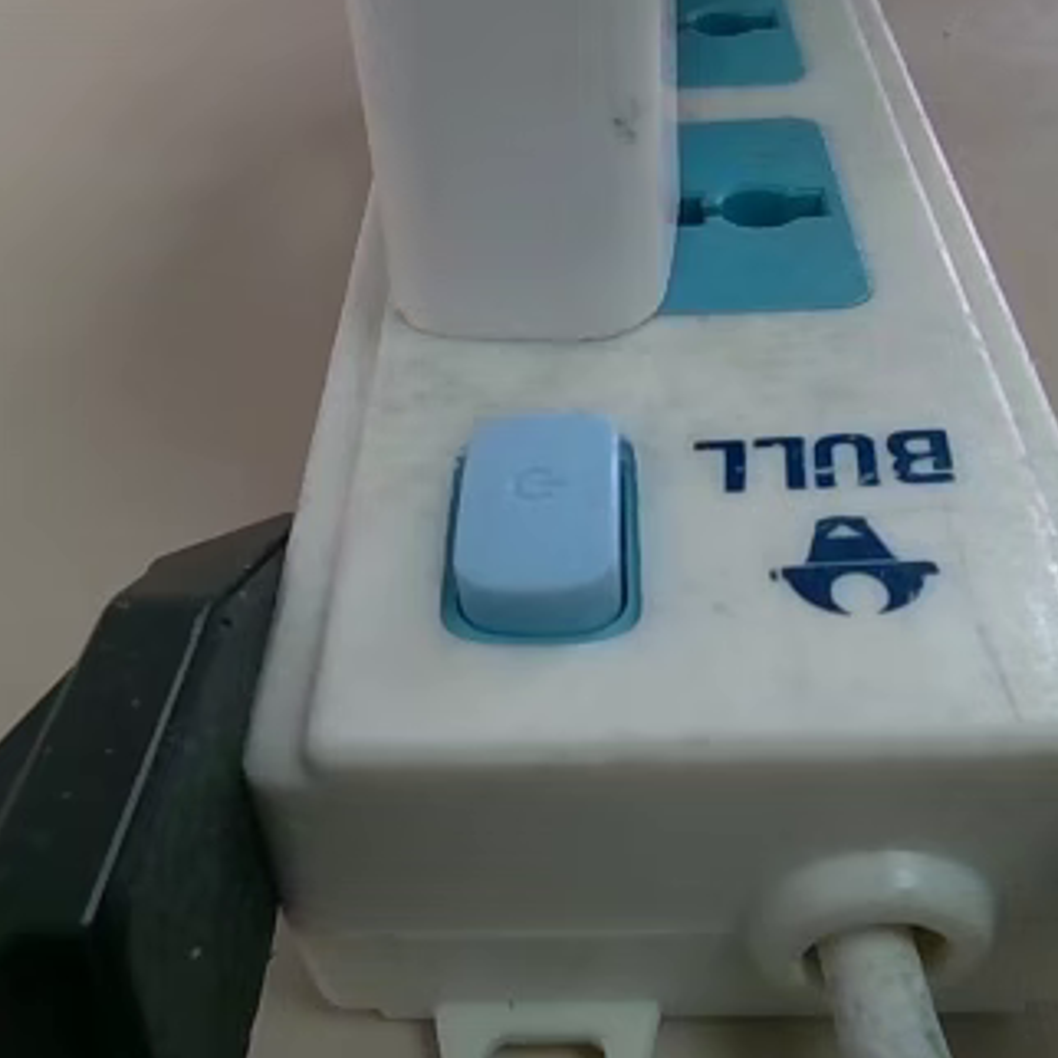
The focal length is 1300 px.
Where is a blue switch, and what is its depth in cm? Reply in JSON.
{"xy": [537, 537], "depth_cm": 8.8}
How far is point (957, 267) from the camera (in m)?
0.12
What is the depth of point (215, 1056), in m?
0.07
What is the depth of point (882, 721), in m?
0.08
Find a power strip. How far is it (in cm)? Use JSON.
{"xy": [717, 593], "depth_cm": 8.8}
